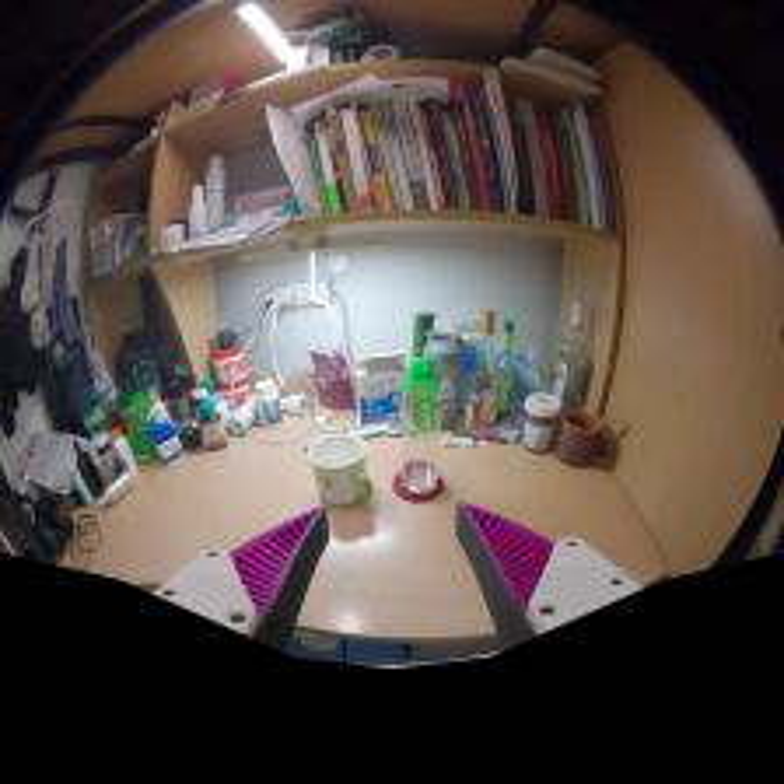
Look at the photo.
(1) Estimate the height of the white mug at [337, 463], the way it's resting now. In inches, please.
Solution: It's 4 inches tall.
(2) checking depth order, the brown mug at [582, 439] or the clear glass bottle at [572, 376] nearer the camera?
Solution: That's the brown mug.
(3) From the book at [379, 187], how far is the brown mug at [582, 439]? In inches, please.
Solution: Roughly 24 inches.
